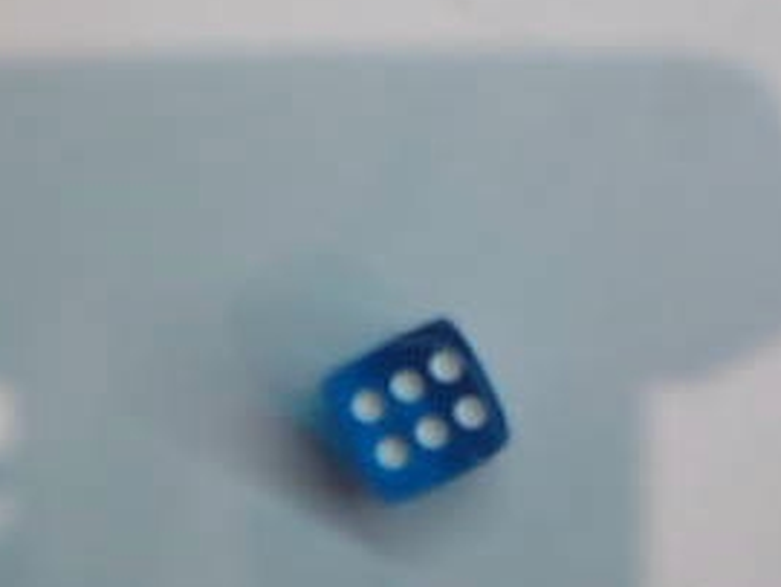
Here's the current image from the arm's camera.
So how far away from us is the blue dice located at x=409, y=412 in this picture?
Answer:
~101 millimetres
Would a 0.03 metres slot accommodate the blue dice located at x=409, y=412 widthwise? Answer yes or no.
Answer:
yes
